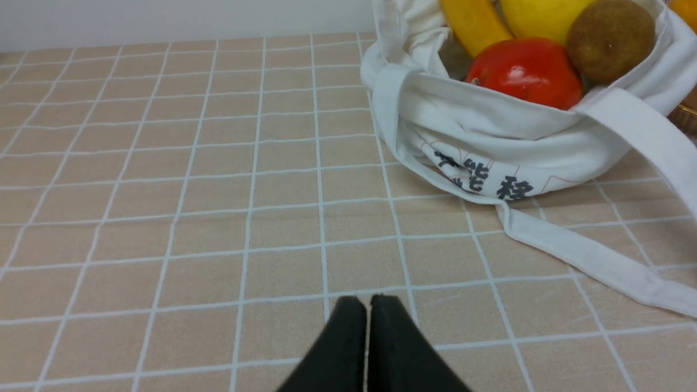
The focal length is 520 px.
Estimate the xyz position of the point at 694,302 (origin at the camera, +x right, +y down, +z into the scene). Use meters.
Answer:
(0.183, 0.056, 0.272)

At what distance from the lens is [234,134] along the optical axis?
1.354ft

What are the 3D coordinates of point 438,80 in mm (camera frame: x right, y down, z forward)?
(56, -72, 326)

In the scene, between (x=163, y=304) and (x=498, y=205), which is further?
(x=498, y=205)

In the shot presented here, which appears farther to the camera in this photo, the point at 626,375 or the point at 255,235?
the point at 255,235

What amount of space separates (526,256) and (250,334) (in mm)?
165

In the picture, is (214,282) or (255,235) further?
(255,235)

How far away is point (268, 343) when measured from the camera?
26.9cm

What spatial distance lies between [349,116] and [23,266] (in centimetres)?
25.0

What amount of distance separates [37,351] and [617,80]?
347mm

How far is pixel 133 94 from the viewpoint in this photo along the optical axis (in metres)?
0.46

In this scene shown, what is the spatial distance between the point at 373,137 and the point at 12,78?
34.4 cm

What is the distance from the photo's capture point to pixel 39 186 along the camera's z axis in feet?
1.21

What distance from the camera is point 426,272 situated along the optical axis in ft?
0.99

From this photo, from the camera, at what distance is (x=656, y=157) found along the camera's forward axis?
258 millimetres

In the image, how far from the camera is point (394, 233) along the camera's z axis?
32.5 cm

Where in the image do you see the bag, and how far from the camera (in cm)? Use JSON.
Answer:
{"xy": [505, 129], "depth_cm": 31.7}

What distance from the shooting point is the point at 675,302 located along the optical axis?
274 mm
